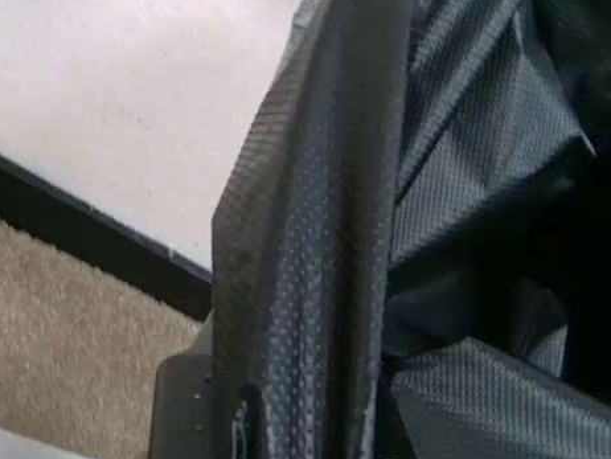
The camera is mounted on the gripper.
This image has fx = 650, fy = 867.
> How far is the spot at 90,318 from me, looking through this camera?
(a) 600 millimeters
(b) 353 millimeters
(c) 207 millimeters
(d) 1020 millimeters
a
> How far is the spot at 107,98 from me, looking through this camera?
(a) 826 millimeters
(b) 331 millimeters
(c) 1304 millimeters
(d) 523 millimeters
d
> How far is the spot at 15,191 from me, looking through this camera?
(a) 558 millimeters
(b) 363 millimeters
a
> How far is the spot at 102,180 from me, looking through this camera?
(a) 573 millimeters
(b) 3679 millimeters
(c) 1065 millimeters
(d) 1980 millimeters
a
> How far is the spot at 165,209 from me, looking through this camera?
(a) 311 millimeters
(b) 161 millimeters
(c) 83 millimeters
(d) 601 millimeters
d
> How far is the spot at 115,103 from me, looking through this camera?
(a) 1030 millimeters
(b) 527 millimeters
b
